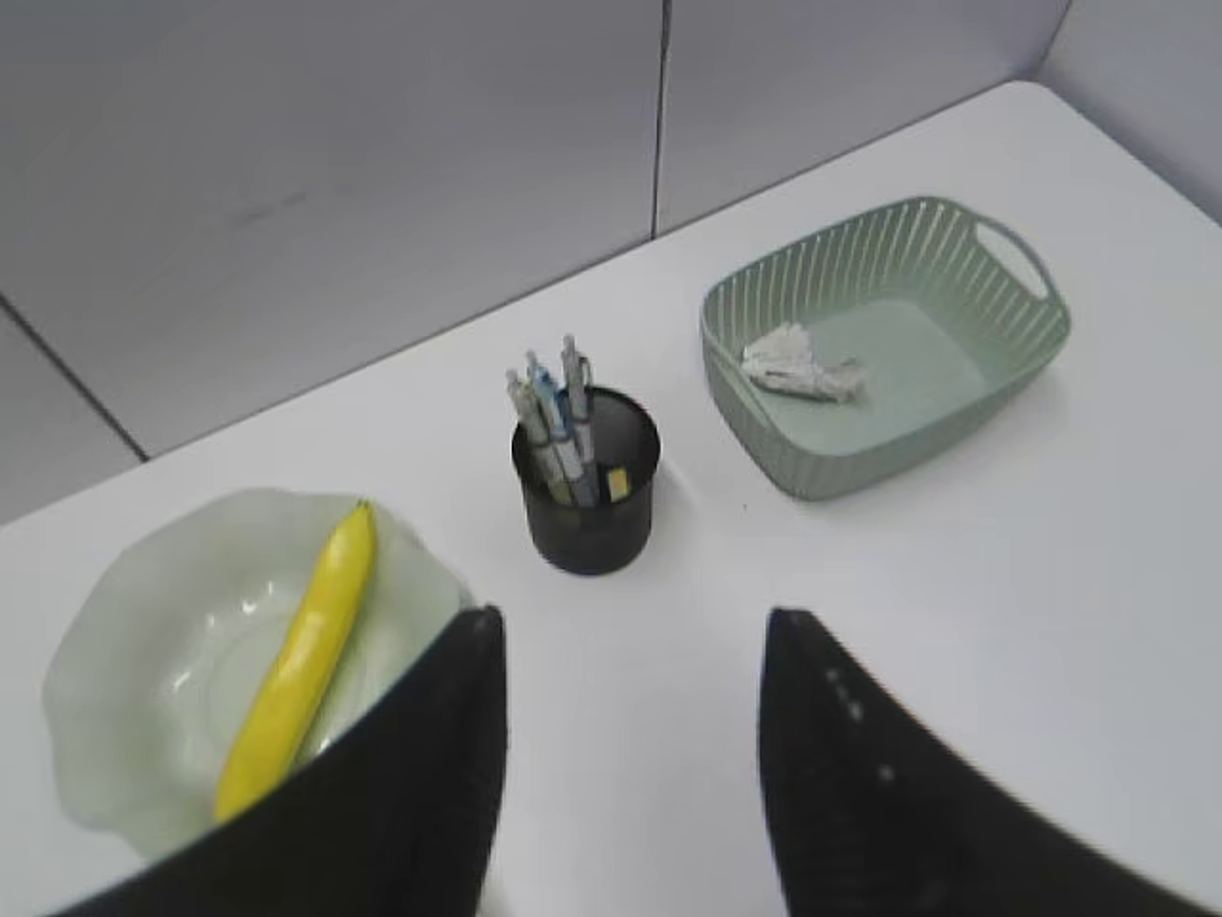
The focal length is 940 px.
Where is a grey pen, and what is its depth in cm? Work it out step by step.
Position in the image: (520, 390)
Endpoints: (513, 370), (563, 502)
Apparent size = sqrt((563 - 513)**2 + (502 - 370)**2) = 141 px
Actual size ~ 8.1 cm
Depth = focal length * actual size / apparent size = 940 * 8.1 / 141 = 54.0 cm
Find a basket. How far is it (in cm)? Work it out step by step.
Position in the image: (919, 287)
Endpoints: (828, 229), (939, 451)
Apparent size = sqrt((939 - 828)**2 + (451 - 229)**2) = 248 px
Actual size ~ 16.6 cm
Depth = focal length * actual size / apparent size = 940 * 16.6 / 248 = 62.9 cm
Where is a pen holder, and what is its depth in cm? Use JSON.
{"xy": [583, 539], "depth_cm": 54.1}
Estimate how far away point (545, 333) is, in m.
0.677
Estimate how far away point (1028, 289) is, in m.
0.581
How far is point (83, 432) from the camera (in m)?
0.584
